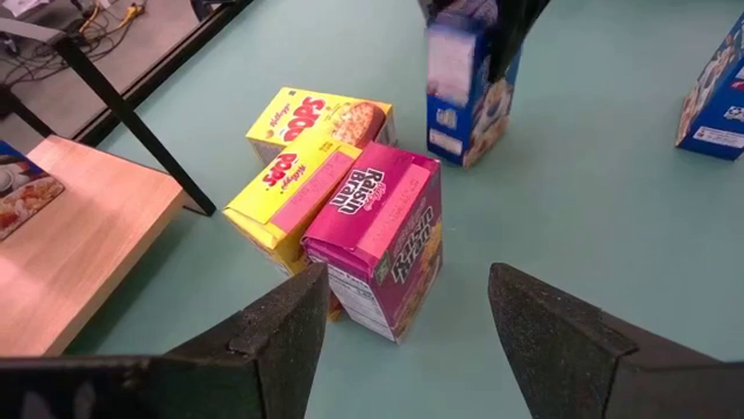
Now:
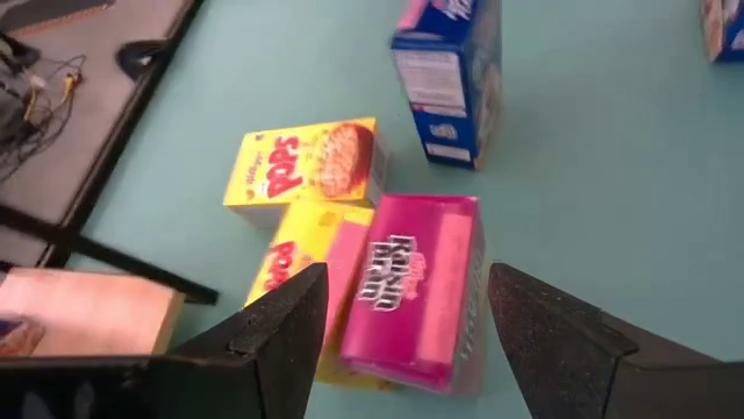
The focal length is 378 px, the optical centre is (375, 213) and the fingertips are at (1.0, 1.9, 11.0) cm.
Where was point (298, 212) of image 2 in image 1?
[305, 136]
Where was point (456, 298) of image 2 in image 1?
[399, 219]
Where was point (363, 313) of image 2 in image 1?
[330, 212]
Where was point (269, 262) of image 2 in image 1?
[272, 164]
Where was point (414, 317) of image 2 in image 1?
[365, 221]
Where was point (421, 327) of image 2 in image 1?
[367, 229]
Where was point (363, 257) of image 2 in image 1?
[343, 178]
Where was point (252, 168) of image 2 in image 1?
[278, 114]
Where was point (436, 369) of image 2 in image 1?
[369, 259]
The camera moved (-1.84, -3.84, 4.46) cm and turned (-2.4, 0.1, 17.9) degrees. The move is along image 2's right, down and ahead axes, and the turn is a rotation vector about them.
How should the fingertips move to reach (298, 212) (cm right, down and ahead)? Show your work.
Same point in image 1: (305, 136)
Lens distortion: small
Without the rotation = (305, 136) rotated by (2.4, -0.1, -17.9) degrees = (281, 145)
Disparity in y = 145 − 212 = -67 px
Pixels from centre = 145 − 213 = -68 px
Depth = (focal length × move down − pixels from centre × move ahead) ÷ disparity = (378 × (-3.84) − (-68) × 4.46) ÷ (-67) = (-1451.52 − (-303.28)) ÷ (-67) = -1148.24 ÷ (-67) = 17.1 cm
Right of the camera = (x − centre x) × depth ÷ focal length = (298 − 375) × 17.1 ÷ 378 = -3.5 cm
Down from the camera = (y − centre y) × depth ÷ focal length = (212 − 213) × 17.1 ÷ 378 = 0.0 cm
Offset = (right, down, depth) − fingertips = (-3.5, 0.0, 17.1) − (1.0, 1.9, 11.0) = (-4.5, -1.9, 6.1) cm
Between the fingers? no
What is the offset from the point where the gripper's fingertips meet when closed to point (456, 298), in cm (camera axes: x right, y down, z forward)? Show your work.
Same point in image 1: (399, 219)
Lens distortion: small
Without the rotation = (399, 219) rotated by (2.4, -0.1, -17.9) degrees = (397, 196)
Disparity in y = 196 − 298 = -102 px
Pixels from centre = 196 − 213 = -17 px
Depth = (focal length × move down − pixels from centre × move ahead) ÷ disparity = (378 × (-3.84) − (-17) × 4.46) ÷ (-102) = (-1451.52 − (-75.82)) ÷ (-102) = -1375.7 ÷ (-102) = 13.5 cm
Right of the camera = (x − centre x) × depth ÷ focal length = (456 − 375) × 13.5 ÷ 378 = 2.9 cm
Down from the camera = (y − centre y) × depth ÷ focal length = (298 − 213) × 13.5 ÷ 378 = 3.0 cm
Offset = (right, down, depth) − fingertips = (2.9, 3.0, 13.5) − (1.0, 1.9, 11.0) = (1.9, 1.1, 2.5) cm
Between the fingers? no
